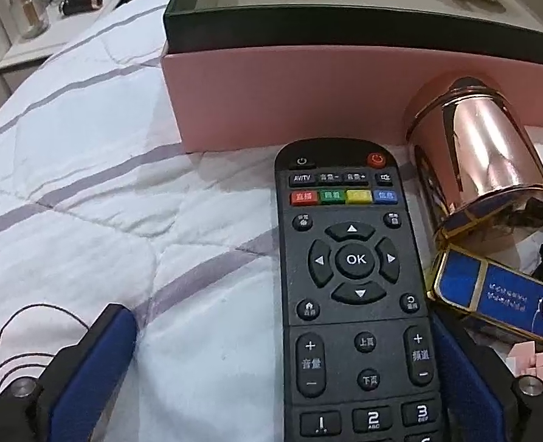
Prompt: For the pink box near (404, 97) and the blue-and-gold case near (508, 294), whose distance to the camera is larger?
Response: Of the pink box near (404, 97) and the blue-and-gold case near (508, 294), the more remote from the camera is the pink box.

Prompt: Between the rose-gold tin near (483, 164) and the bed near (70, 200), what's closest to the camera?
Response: Comparing the rose-gold tin near (483, 164) and the bed near (70, 200), the smaller distance from the camera belongs to the rose-gold tin.

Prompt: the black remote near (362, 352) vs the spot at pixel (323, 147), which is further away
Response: From the camera's viewpoint, the farther of the black remote near (362, 352) and the spot at pixel (323, 147) is the spot at pixel (323, 147).

